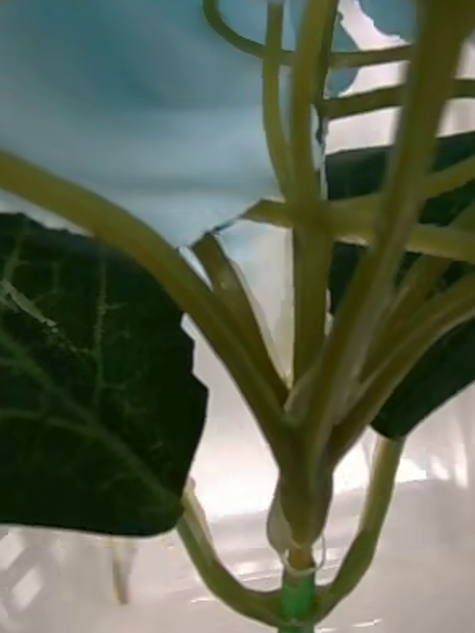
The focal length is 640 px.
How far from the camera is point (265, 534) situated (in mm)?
381

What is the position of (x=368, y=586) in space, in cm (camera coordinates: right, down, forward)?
(7.4, 15.5, 34.7)

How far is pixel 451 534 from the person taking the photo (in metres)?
0.36

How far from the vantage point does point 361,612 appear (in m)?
0.33

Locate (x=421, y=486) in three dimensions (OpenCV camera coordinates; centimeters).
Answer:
(10.6, 9.8, 35.4)

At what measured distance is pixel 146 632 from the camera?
37.5cm

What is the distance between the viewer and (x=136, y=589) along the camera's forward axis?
40.6 centimetres

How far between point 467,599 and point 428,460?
7.7 centimetres

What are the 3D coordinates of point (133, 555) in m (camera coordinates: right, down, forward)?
(-0.067, 0.153, 0.401)

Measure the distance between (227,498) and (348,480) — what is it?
0.243 feet

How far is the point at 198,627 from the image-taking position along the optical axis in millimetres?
363

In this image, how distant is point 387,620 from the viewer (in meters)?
0.32

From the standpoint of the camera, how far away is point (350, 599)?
13.49 inches

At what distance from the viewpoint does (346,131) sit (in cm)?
31.8
